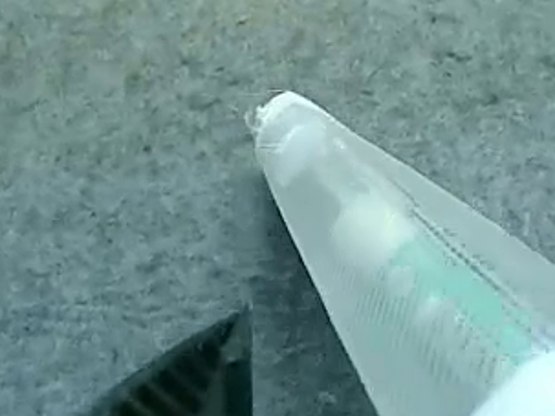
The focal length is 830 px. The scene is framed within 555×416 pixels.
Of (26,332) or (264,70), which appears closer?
(26,332)

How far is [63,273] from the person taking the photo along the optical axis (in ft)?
0.993

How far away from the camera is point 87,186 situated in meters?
0.310

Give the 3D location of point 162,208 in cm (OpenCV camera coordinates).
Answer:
(-4.3, 0.0, 30.9)

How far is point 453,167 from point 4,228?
0.554 ft

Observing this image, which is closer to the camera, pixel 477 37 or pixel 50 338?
pixel 50 338

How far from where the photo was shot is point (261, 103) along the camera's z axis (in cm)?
31.9

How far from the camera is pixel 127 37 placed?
1.068ft

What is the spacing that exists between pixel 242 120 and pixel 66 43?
76 millimetres

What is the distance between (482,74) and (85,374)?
0.188 m

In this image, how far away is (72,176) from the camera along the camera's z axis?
0.311 meters

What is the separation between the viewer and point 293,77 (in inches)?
12.67

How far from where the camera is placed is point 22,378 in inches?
11.55

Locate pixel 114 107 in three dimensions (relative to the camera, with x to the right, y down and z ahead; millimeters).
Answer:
(-62, -39, 318)

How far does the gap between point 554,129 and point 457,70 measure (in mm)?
44

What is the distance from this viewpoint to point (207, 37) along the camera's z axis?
0.326 meters

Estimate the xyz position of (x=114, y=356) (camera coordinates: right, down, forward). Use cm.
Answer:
(-5.8, 5.3, 29.5)

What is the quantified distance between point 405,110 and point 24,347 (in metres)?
0.166

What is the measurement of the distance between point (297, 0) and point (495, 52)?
8.1 centimetres

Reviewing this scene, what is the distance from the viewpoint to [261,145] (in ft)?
1.009

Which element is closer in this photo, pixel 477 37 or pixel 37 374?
pixel 37 374
